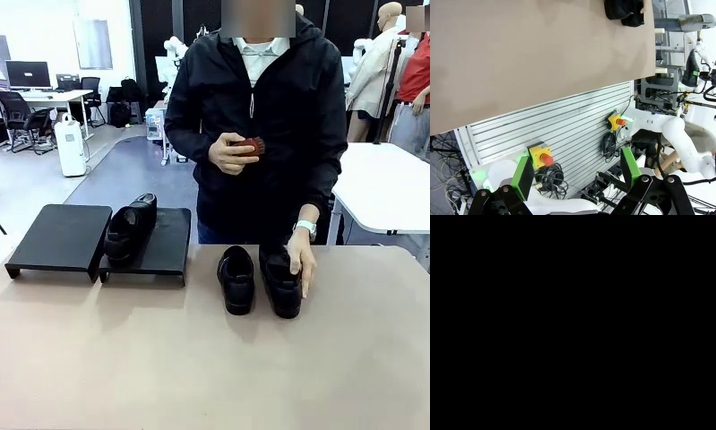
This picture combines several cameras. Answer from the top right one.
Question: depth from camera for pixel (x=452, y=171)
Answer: 0.983 m or so.

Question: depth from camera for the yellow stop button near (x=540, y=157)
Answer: 0.580 m or so.

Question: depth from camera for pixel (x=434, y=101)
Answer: 0.257 m or so.

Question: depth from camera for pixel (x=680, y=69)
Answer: 2.275 m or so.

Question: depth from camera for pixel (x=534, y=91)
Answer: 0.430 m or so.

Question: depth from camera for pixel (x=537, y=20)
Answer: 0.384 m or so.

